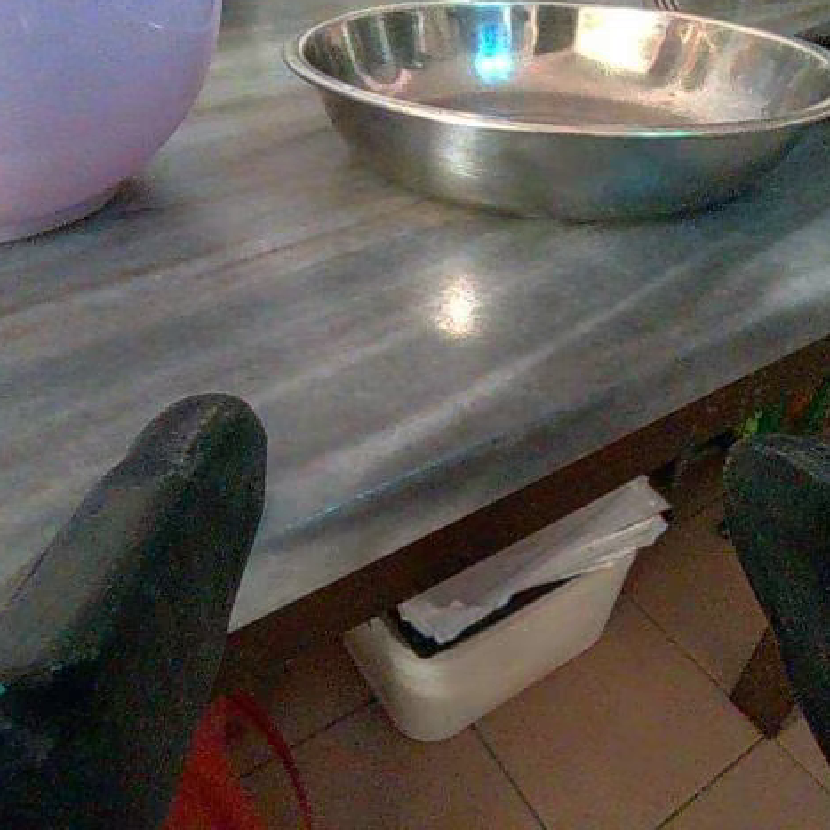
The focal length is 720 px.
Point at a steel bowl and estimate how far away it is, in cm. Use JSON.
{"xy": [571, 111], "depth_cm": 24.5}
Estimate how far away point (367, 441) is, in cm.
12.1
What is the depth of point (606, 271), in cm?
16.9
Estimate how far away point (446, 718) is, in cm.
78.0
